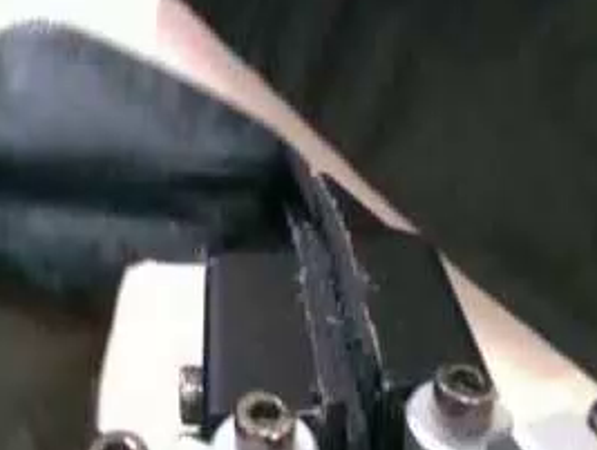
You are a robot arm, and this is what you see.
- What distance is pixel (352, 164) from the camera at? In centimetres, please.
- 38.9 cm.
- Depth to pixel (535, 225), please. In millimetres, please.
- 349 mm.
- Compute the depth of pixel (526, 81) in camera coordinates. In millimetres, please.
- 335 mm.
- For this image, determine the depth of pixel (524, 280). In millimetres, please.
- 358 mm.
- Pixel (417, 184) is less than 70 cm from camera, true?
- Yes.
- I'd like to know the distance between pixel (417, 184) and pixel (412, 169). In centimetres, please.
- 0.6 cm.
